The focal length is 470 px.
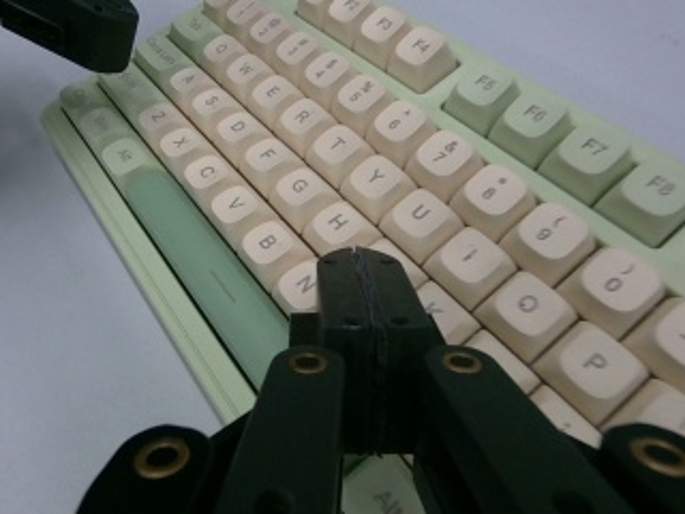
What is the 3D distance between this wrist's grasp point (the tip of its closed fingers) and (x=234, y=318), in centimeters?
3.6

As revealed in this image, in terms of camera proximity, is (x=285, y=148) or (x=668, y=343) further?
(x=285, y=148)

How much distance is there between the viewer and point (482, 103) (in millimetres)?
146

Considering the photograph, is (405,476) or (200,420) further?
(200,420)

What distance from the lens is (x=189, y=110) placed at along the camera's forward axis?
176 millimetres

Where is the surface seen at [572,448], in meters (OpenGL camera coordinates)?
(0.026, -0.021, -0.053)

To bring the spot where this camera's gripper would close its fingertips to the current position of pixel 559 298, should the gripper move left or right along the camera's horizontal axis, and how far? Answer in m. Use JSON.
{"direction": "right", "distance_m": 0.051}

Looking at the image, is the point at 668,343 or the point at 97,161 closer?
the point at 668,343

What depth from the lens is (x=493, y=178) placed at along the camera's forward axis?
13.3 centimetres

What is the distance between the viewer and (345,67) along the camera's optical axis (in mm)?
165

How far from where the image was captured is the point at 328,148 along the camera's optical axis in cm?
15.1

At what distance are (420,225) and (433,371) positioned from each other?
0.070 meters

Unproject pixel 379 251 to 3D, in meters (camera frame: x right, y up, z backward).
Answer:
(0.010, 0.002, -0.132)

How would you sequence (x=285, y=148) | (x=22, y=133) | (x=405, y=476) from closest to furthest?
(x=405, y=476) < (x=285, y=148) < (x=22, y=133)

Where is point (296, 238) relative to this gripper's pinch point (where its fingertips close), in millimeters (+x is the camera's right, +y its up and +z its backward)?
(-16, 12, -26)

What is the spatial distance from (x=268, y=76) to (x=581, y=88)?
0.127 m

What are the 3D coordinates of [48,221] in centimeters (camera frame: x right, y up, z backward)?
(-12.5, 1.5, -19.0)

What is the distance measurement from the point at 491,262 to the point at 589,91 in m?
0.116

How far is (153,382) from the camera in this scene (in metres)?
0.149

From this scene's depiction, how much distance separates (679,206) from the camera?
0.390ft

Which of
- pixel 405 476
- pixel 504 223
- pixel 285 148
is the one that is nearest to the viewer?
pixel 405 476

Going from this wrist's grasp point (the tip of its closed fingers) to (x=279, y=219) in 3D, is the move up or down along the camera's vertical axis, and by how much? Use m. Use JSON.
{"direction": "up", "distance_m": 0.018}

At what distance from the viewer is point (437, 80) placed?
16.3 cm

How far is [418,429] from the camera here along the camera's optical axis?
74mm

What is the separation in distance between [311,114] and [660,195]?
0.104m

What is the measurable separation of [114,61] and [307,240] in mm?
92

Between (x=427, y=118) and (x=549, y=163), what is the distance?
3.8 centimetres
